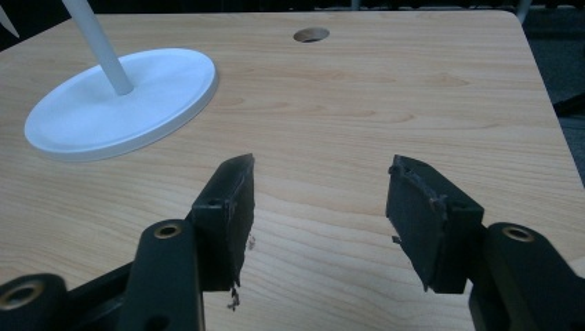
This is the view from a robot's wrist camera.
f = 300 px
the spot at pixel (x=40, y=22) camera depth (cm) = 73.1
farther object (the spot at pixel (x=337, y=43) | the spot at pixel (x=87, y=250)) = spot at pixel (x=337, y=43)
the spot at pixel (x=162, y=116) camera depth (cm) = 29.4
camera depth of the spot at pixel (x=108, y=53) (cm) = 31.0
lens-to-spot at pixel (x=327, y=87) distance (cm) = 31.2
